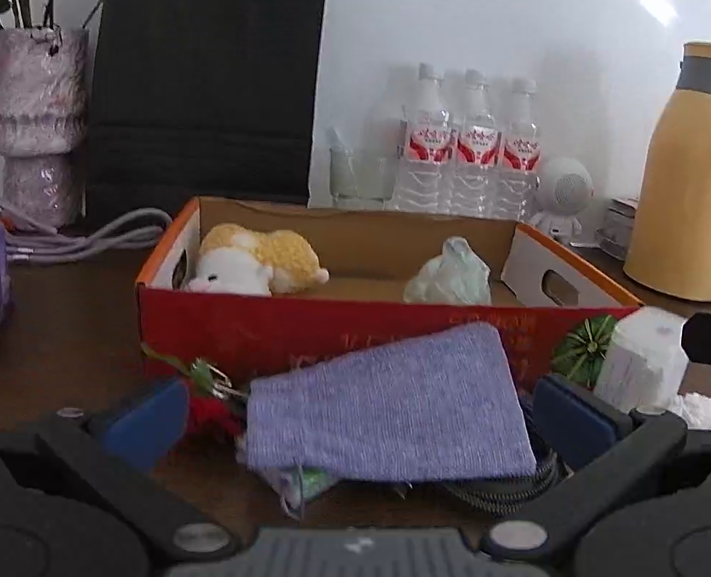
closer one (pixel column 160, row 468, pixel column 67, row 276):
pixel column 160, row 468
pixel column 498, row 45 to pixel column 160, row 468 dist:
644 mm
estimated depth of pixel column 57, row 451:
78 mm
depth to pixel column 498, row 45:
653 mm
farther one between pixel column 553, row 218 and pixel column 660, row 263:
pixel column 553, row 218
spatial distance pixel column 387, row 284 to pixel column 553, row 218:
306 mm
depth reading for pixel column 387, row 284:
527 mm
